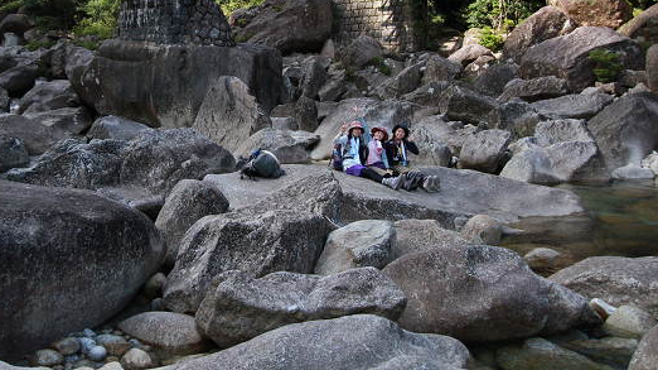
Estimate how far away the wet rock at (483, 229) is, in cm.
585.2
